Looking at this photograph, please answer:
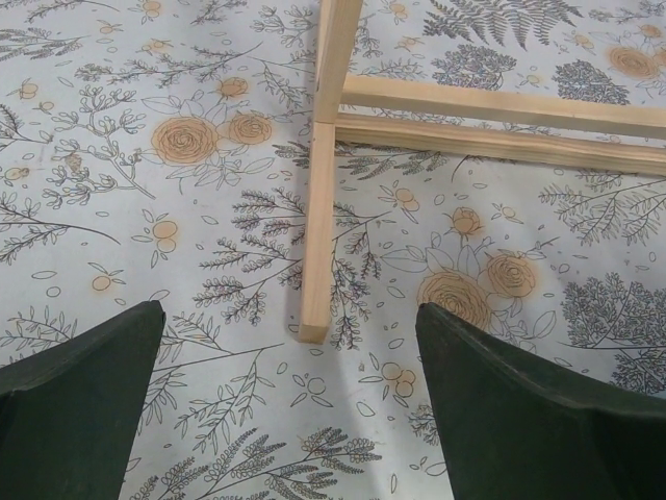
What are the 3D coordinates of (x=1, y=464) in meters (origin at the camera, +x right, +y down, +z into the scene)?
(-0.051, 0.033, 0.064)

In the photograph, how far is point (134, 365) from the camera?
12.1 centimetres

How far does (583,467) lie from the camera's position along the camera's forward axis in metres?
0.07

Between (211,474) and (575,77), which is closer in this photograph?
(211,474)

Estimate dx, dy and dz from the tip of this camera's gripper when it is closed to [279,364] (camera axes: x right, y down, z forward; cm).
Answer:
(-1.1, 3.3, 5.8)

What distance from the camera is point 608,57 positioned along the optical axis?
1.271ft

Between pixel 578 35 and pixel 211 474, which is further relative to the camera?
pixel 578 35

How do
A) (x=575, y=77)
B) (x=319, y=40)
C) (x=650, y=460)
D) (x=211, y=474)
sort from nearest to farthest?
(x=650, y=460), (x=211, y=474), (x=319, y=40), (x=575, y=77)

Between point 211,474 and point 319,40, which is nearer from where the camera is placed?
point 211,474

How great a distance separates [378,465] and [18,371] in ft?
0.50

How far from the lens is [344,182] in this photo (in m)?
0.27

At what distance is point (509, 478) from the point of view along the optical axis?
9.0 centimetres

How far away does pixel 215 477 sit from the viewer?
0.18m

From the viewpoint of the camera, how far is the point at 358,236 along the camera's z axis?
0.826ft

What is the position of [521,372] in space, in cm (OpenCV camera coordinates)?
(3.7, 2.4, 9.1)

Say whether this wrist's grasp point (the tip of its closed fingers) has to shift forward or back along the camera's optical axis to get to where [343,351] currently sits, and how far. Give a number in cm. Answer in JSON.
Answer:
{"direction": "forward", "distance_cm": 6.7}

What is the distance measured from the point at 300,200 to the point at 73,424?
0.19m

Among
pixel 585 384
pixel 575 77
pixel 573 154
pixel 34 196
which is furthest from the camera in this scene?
pixel 575 77

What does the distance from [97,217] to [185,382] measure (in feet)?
0.34

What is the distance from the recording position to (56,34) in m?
0.30

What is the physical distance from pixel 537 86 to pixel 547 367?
313 mm

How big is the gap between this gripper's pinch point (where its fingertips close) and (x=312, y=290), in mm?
59

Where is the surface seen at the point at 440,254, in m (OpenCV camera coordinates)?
(0.059, 0.003, 0.255)

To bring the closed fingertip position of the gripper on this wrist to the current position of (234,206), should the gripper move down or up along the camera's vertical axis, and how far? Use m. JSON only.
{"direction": "up", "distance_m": 0.044}

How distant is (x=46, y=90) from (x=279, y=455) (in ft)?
0.86

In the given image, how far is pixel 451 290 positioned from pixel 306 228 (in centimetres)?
8.4

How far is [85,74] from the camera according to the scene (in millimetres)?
283
